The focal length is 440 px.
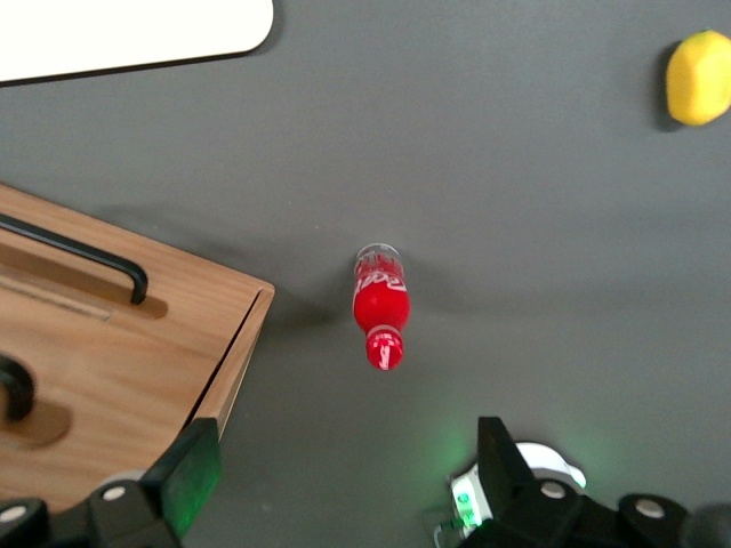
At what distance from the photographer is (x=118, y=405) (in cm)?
26.5

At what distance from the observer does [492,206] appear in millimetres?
477

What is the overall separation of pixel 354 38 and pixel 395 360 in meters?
0.298

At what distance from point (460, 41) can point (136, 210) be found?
372mm

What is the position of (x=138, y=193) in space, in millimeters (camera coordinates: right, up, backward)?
(-244, 85, -460)

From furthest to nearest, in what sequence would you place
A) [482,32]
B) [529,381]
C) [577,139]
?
1. [529,381]
2. [577,139]
3. [482,32]

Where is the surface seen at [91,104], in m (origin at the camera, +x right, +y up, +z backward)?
(-0.272, 0.166, -0.425)

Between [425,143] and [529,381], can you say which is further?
[529,381]

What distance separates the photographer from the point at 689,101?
1.331 feet

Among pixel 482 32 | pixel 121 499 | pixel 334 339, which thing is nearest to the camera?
pixel 121 499

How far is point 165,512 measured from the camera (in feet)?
0.349

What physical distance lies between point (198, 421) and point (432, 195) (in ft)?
1.234

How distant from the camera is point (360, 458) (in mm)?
611

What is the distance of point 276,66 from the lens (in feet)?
1.369

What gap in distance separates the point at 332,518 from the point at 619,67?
0.684m

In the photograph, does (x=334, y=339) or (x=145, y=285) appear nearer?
(x=145, y=285)

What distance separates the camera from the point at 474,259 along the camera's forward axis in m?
0.500

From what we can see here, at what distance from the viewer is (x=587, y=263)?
1.663 ft

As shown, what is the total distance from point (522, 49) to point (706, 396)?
0.521 metres

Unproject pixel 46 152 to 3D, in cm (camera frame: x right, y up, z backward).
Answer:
(-32.9, 12.4, -44.1)

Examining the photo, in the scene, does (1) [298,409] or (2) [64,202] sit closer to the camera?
(2) [64,202]

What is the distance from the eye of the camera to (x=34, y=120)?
1.408 ft

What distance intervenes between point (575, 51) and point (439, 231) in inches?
8.53
